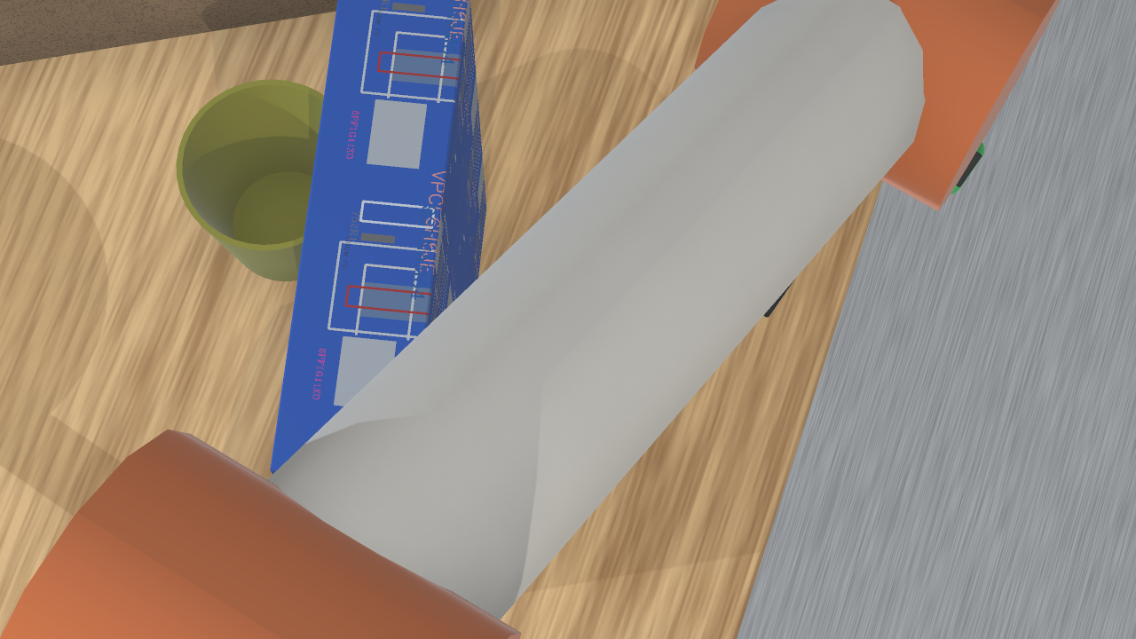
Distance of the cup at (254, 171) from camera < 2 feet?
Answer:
No.
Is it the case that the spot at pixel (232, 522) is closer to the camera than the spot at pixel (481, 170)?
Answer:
Yes.
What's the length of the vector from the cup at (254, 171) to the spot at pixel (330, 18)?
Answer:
0.3 feet.
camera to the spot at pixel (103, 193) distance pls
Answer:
4.1 feet.
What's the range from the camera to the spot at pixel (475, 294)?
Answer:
1.9 feet.
